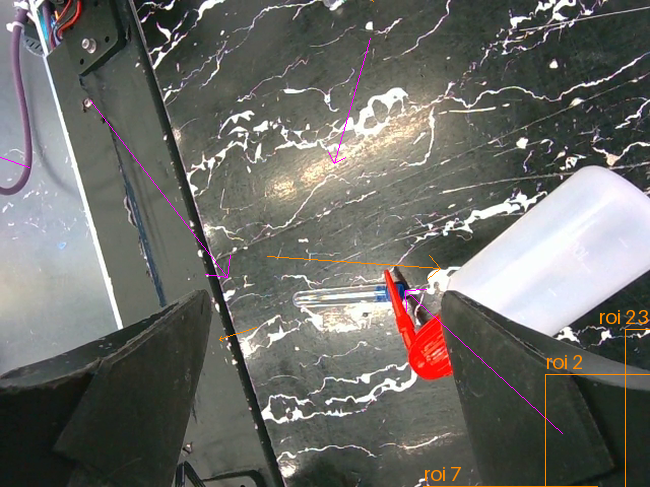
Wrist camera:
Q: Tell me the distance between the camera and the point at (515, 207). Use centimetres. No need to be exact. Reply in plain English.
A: The distance from the camera to the point at (515, 207) is 25 cm.
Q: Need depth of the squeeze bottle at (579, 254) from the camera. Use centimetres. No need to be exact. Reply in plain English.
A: The distance from the camera to the squeeze bottle at (579, 254) is 19 cm.
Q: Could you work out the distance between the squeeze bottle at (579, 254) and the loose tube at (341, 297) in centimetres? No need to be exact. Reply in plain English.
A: Measured point to point, the squeeze bottle at (579, 254) and the loose tube at (341, 297) are 16 cm apart.
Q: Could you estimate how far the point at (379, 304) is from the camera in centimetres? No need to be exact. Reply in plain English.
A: Looking through the camera, the point at (379, 304) is about 29 cm away.
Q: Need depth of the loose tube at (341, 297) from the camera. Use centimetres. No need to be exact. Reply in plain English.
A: The range from the camera to the loose tube at (341, 297) is 30 cm.
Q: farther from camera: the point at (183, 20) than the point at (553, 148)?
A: Yes
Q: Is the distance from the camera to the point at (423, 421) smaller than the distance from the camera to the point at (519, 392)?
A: No
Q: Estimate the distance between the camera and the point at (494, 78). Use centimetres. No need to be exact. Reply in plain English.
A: From the viewpoint of this photo, the point at (494, 78) is 25 cm away.
